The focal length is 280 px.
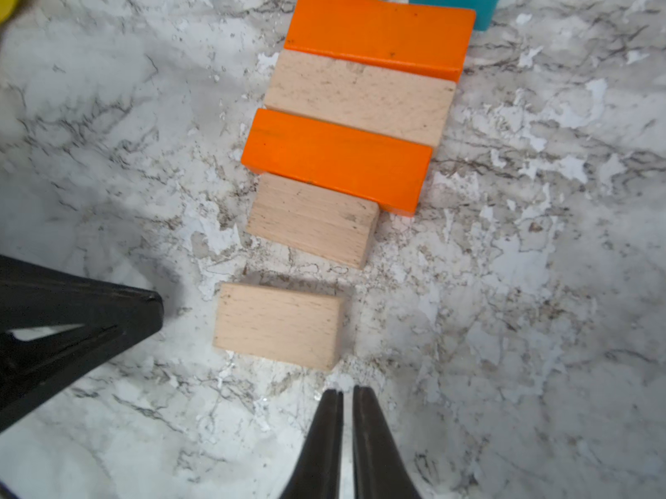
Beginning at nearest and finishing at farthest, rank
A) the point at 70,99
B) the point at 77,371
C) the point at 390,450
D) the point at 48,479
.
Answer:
the point at 390,450, the point at 77,371, the point at 48,479, the point at 70,99

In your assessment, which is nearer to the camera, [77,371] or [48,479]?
[77,371]

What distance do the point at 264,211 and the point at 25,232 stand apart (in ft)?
0.544

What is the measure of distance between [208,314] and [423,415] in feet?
0.371

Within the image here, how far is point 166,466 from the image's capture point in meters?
0.142

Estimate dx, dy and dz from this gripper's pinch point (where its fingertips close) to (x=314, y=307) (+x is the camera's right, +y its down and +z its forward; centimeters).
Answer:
(-1.0, -2.7, 2.7)

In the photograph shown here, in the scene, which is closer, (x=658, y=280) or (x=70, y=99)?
(x=658, y=280)

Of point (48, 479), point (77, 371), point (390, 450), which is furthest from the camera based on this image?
point (48, 479)

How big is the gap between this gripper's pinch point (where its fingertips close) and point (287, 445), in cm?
5.5

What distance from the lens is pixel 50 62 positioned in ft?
0.630

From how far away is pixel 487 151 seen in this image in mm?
129

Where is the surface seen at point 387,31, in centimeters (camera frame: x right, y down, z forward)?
(2.6, -9.6, 13.1)

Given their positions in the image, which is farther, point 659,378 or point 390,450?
point 659,378

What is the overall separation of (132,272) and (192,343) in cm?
5.3

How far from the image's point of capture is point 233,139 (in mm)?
157

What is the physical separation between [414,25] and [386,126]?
4.7cm

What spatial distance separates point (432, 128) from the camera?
12.1cm

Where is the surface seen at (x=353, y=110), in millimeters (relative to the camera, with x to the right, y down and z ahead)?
(9, -61, 130)

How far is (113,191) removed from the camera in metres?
0.169

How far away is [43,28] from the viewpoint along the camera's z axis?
197 mm

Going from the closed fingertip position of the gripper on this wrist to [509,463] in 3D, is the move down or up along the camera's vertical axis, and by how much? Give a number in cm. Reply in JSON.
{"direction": "down", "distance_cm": 3.1}

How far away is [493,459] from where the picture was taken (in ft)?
0.376

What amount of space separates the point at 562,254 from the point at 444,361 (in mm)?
66

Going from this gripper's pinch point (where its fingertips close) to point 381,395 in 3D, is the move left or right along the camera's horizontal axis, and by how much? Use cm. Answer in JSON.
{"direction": "right", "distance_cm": 1.9}

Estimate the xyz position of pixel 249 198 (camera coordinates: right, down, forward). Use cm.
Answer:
(-4.5, -2.6, 15.1)

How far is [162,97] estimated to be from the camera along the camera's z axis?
6.70 inches
